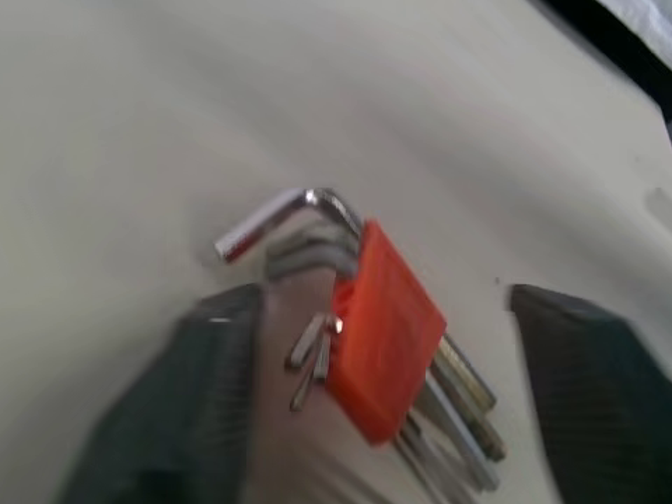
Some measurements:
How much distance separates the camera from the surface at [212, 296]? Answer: approx. 100 millimeters
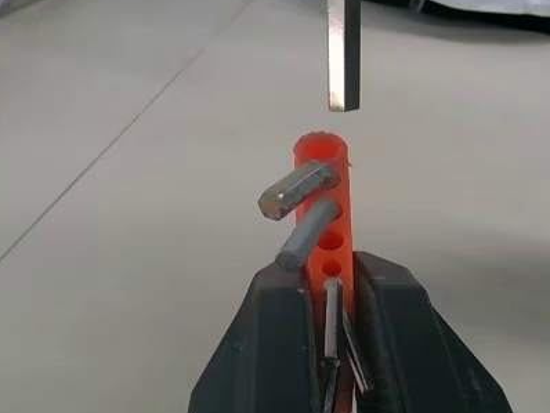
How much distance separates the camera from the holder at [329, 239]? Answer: approx. 91 millimeters
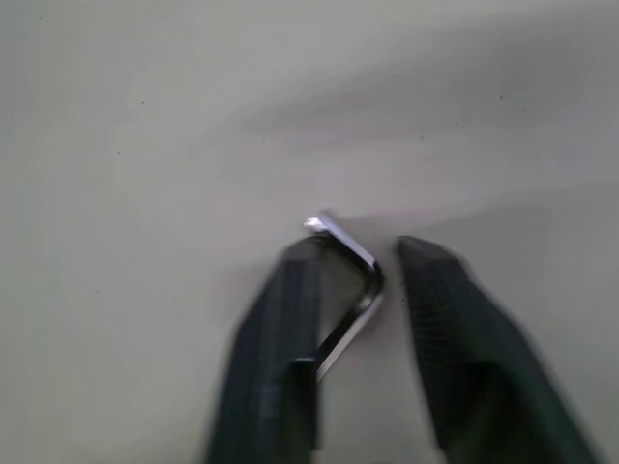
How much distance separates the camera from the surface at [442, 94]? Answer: approx. 103 millimeters
